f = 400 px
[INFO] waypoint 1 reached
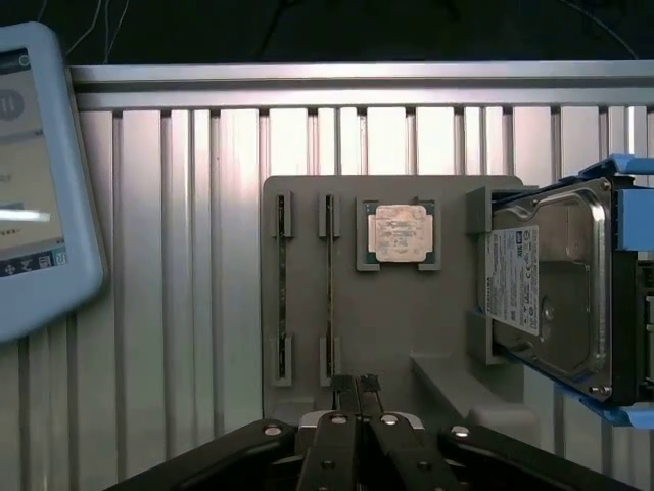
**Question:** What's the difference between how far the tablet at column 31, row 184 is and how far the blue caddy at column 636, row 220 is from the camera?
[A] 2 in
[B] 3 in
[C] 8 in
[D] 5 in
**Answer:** D

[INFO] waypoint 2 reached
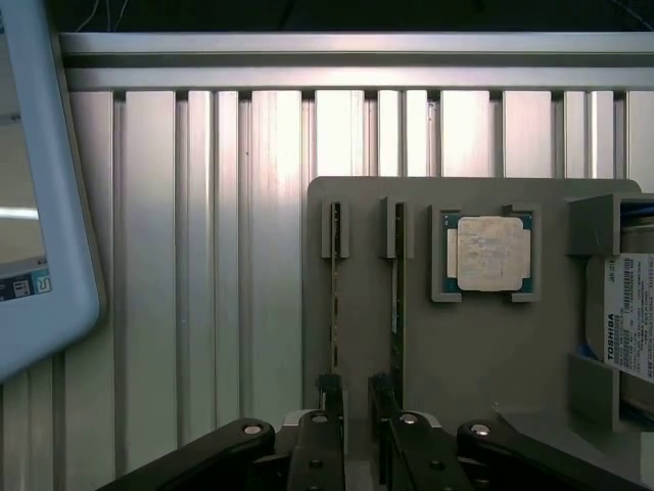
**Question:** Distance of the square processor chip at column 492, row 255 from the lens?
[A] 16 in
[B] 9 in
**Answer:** B

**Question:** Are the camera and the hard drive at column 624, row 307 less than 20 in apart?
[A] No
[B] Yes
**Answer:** B

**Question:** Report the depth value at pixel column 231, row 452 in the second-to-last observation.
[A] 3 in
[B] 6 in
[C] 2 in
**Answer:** A

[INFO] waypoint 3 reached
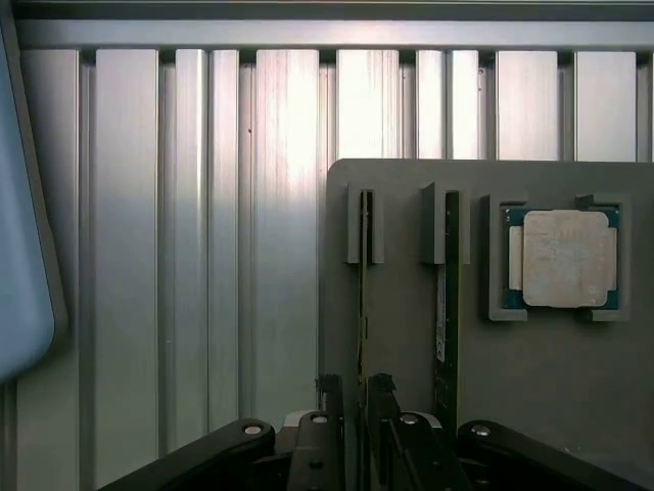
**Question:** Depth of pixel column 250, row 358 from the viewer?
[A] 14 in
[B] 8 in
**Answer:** B

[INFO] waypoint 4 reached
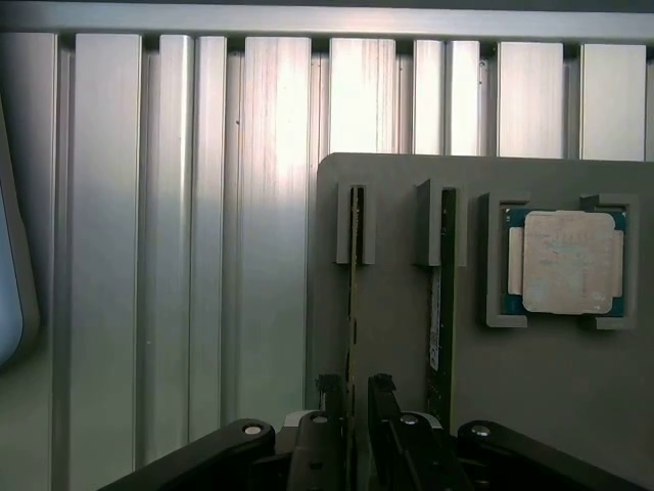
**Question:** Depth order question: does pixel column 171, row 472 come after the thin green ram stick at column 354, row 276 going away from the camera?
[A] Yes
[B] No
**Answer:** B

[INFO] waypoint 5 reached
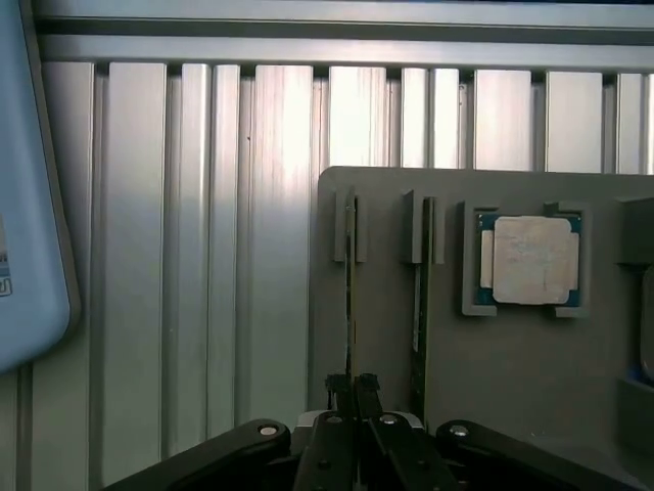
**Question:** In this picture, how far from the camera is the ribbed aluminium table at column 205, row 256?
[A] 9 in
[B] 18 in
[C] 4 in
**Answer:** A

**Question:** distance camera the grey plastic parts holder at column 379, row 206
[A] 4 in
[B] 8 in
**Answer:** B

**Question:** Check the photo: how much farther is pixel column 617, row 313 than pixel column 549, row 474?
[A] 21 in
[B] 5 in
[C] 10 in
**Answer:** B

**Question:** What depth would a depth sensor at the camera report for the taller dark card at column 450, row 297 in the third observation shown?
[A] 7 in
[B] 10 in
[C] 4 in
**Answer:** A

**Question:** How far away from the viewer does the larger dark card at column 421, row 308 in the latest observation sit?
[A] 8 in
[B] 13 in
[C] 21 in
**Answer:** A

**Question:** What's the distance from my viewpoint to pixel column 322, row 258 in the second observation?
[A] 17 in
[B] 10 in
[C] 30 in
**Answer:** B

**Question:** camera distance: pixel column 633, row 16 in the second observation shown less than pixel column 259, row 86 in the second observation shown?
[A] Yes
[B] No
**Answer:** B

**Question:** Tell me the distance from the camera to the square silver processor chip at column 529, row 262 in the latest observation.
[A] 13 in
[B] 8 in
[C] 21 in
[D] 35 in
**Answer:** B

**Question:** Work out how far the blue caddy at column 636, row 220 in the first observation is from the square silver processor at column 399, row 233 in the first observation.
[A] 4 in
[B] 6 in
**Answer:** B

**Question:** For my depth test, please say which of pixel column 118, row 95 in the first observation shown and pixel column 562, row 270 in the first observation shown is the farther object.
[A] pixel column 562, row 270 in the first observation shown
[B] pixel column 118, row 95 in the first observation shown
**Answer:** B

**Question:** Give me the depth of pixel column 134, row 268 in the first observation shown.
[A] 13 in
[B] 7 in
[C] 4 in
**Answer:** A

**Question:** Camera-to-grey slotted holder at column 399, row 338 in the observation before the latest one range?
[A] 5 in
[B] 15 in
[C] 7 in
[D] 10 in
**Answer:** C

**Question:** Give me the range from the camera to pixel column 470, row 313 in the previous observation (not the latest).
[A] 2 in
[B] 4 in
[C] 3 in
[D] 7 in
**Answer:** D

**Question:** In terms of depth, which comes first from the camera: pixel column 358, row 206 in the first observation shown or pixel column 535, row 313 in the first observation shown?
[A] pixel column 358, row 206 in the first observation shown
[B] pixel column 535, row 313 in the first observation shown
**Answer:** B

